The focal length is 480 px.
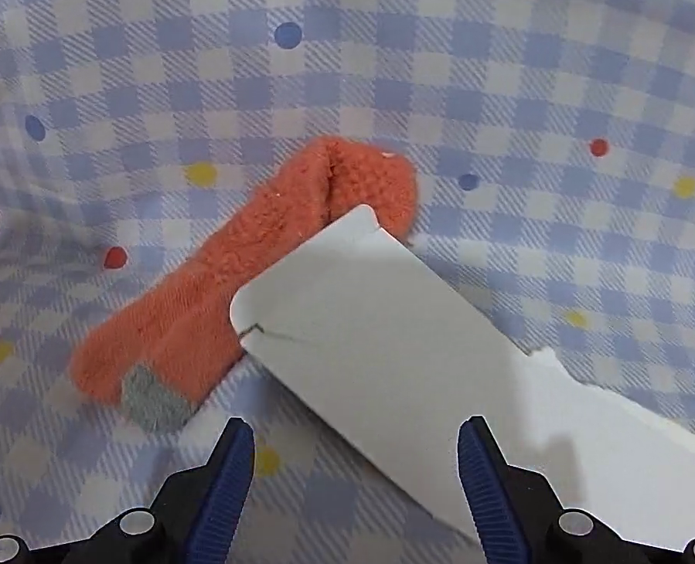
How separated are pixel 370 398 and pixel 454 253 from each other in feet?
0.33

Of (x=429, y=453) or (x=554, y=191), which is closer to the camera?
(x=429, y=453)

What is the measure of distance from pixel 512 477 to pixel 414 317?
89mm

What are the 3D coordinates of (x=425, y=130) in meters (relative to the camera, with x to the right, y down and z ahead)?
(0.034, -0.066, 0.200)

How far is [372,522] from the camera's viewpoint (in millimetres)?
124

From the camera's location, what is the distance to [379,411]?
0.15m

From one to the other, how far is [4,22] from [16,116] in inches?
2.05

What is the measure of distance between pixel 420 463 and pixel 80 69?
0.688 feet

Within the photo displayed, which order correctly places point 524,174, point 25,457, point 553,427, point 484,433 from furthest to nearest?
point 524,174 > point 553,427 > point 25,457 > point 484,433

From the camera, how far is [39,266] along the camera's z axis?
0.729ft

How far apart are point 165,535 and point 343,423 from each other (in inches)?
2.97

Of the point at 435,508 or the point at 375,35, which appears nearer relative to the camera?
the point at 435,508

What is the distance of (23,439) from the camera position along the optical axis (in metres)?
0.13

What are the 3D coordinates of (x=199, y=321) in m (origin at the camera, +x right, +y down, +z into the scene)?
(-0.052, 0.013, 0.162)

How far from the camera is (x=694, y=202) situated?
0.20m

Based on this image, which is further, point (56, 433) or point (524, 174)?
point (524, 174)

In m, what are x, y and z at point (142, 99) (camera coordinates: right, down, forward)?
(-0.091, -0.082, 0.188)

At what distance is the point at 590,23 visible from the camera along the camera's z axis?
153mm

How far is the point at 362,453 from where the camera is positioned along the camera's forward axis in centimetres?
13.7

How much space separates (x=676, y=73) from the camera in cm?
15.8

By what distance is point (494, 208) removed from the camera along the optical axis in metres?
0.22

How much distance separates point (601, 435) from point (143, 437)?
0.17 m

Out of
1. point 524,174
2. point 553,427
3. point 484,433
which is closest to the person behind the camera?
point 484,433
